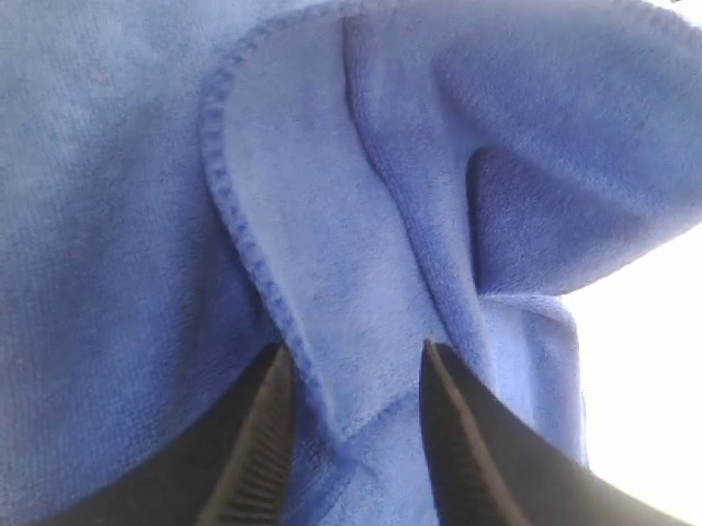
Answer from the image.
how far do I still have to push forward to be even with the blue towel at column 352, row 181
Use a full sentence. Counting only the direction the gripper points, the blue towel at column 352, row 181 is ahead of the jaw tips by 6.4 centimeters.
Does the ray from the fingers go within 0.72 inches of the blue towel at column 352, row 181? No
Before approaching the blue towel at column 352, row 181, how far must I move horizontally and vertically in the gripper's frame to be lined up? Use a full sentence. The alignment correction needed for the blue towel at column 352, row 181 in the gripper's frame is 0.1 centimeters left and 2.9 centimeters up.
